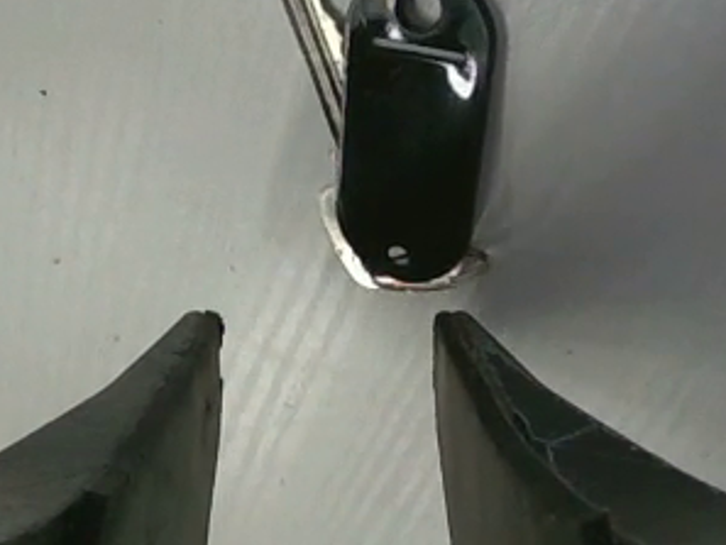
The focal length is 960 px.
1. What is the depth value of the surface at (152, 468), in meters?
Approximately 0.090 m.
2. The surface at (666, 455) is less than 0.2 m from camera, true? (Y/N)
Y.
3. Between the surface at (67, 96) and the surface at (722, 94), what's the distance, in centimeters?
Approximately 11.3 cm.
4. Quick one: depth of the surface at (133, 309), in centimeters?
Approximately 19.6 cm.
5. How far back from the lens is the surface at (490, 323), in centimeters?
Approximately 15.3 cm.
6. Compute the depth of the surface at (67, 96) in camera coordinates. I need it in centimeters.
Approximately 17.2 cm.
